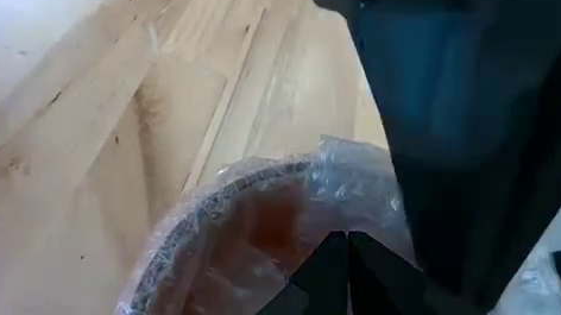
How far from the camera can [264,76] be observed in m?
0.311

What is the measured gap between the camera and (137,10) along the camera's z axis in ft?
1.013

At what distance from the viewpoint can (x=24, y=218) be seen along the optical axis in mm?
200

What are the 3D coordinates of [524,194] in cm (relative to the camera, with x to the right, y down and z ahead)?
(6.0, 0.9, 8.9)

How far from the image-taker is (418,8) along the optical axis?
0.075 metres

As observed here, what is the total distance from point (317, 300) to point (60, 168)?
0.661 ft

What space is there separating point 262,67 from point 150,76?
0.087 metres

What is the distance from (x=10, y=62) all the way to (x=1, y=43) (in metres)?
0.016

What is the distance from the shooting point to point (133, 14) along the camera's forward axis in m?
0.305

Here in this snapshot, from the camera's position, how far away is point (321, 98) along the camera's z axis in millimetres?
316

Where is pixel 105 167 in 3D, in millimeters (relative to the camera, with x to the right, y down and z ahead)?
(-100, 6, 228)

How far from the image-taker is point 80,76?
25.9cm

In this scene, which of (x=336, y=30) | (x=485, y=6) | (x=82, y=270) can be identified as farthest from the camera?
(x=336, y=30)

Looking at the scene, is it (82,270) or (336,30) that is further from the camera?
(336,30)

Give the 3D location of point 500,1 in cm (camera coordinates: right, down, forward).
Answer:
(4.5, -3.2, 7.6)

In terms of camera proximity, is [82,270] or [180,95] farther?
[180,95]

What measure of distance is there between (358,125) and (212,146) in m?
0.122

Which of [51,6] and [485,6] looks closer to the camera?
[485,6]

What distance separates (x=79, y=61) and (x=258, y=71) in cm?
12.3

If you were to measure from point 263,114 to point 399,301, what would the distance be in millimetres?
233

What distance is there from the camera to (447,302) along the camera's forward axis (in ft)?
0.203

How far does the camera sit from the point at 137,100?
261 millimetres

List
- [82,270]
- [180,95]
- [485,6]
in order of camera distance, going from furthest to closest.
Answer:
1. [180,95]
2. [82,270]
3. [485,6]
